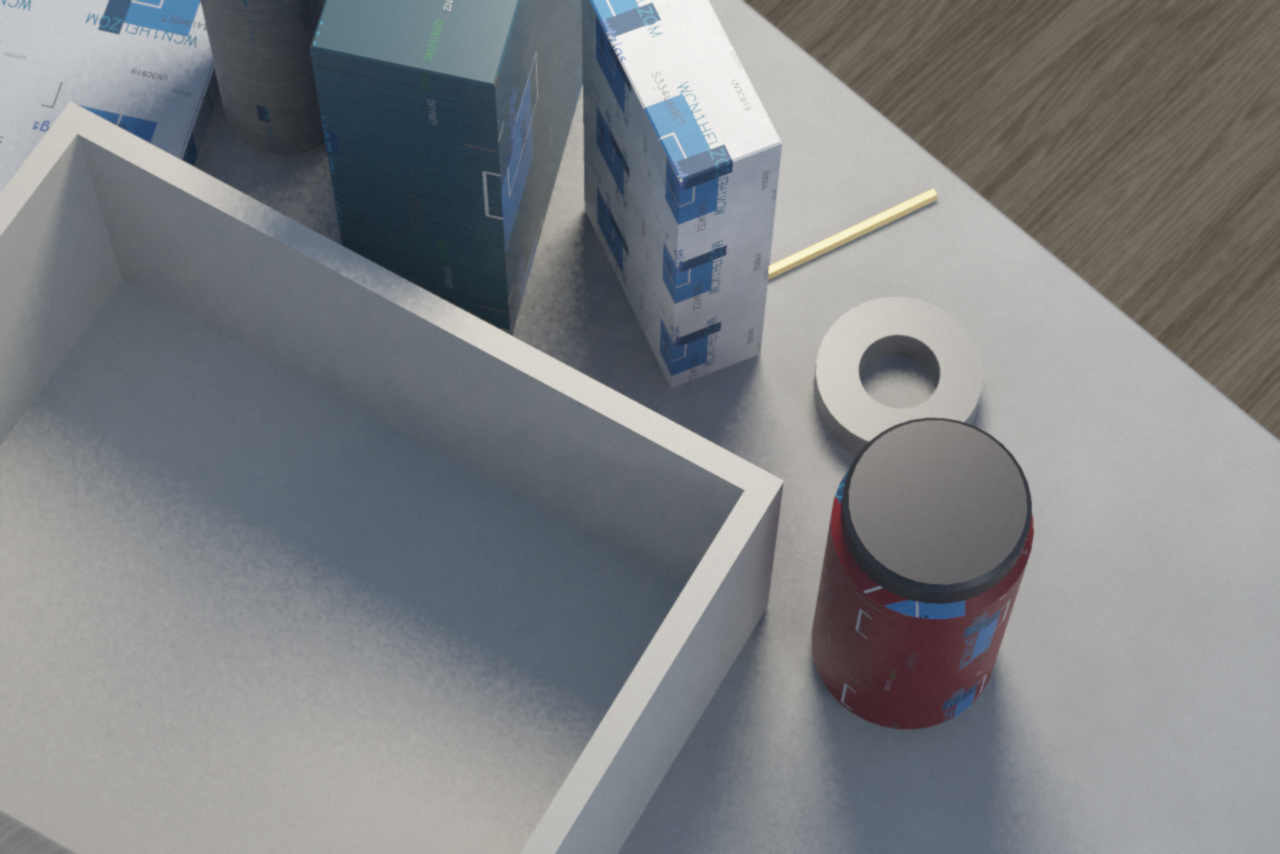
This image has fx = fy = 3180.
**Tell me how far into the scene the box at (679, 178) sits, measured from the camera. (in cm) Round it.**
110 centimeters

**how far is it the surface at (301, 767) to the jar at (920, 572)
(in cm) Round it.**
26 centimeters

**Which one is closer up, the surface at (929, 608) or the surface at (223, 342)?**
the surface at (929, 608)

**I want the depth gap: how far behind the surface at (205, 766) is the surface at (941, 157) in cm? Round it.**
117 centimeters

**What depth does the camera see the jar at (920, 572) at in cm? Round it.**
107 centimeters

